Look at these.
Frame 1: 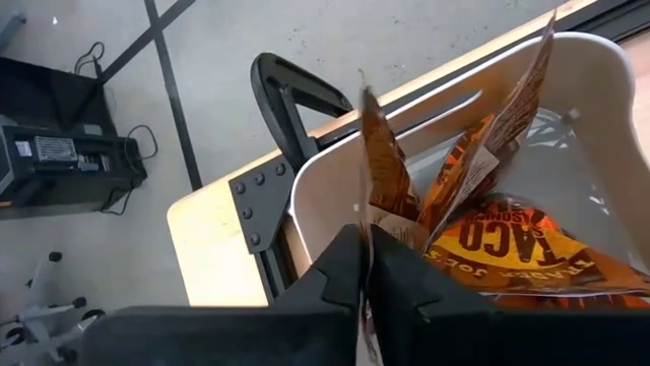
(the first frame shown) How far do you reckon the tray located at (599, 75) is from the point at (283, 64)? roughly 0.19 meters
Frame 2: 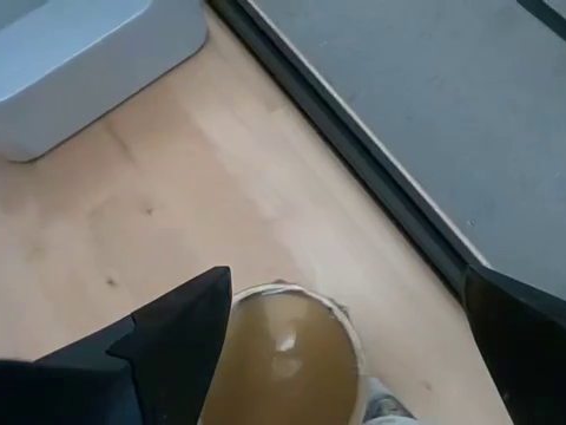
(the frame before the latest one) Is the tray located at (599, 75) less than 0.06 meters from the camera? no
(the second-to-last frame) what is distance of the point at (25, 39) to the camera roughly 2.26 meters
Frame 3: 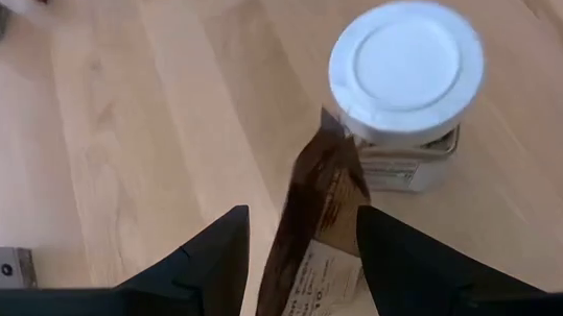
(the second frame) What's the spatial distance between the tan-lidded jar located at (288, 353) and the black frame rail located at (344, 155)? roughly 0.15 meters
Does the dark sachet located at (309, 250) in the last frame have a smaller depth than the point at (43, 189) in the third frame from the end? yes
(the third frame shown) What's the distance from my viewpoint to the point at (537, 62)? roughly 0.19 meters
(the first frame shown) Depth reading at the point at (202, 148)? roughly 1.47 meters
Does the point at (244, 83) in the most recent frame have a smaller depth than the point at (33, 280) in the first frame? yes
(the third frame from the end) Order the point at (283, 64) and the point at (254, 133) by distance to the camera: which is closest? the point at (283, 64)
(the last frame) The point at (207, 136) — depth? roughly 0.23 meters
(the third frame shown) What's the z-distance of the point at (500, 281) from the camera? roughly 0.06 meters
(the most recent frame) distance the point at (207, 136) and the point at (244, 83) roughly 0.05 meters
